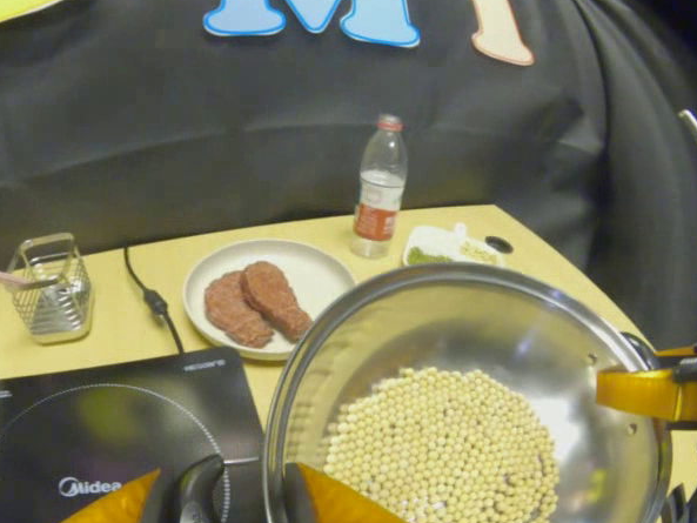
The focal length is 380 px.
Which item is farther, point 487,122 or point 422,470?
point 487,122

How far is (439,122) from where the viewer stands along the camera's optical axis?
0.634 m

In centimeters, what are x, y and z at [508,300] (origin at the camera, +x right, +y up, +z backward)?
(12.5, -2.8, -26.9)

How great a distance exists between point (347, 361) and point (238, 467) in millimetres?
112

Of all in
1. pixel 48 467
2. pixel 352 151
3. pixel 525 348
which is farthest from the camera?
pixel 352 151

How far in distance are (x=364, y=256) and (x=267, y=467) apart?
0.454 metres

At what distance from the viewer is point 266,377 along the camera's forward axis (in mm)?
356

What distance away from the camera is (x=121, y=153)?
16.86 inches

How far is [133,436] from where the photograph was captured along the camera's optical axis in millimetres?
214

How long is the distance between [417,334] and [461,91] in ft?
1.813

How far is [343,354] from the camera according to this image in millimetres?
217

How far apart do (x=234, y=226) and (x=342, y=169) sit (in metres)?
0.211

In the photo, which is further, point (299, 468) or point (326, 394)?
point (326, 394)

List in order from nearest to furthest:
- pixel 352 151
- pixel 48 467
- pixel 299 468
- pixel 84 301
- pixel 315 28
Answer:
pixel 299 468 < pixel 48 467 < pixel 84 301 < pixel 315 28 < pixel 352 151

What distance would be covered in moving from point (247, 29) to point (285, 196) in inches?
12.20

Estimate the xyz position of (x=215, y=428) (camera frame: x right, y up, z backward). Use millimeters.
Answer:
(-93, -142, -242)

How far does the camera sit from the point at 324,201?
2.097ft

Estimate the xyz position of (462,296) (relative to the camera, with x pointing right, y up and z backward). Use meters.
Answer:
(0.085, -0.026, -0.266)

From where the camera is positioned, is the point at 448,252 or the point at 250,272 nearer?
the point at 250,272

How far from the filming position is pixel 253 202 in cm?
57.8

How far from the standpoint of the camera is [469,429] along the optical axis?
0.229 m

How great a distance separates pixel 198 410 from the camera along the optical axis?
0.826ft

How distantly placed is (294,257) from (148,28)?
41.8cm
